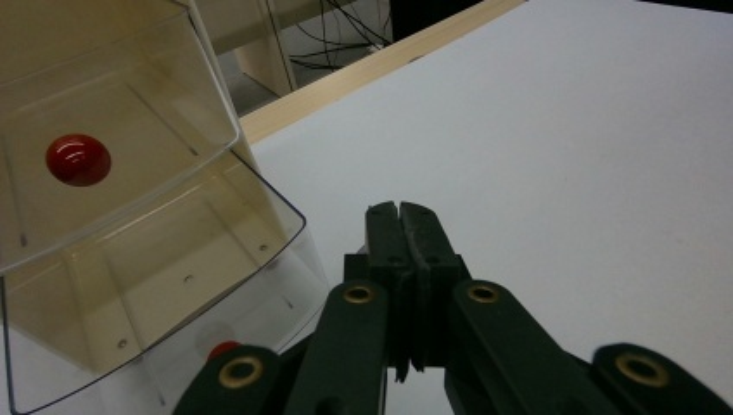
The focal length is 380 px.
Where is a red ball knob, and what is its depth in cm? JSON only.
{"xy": [76, 156], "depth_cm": 12.1}
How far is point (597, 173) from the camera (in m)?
0.28
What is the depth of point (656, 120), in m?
0.32
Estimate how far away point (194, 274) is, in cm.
24.0
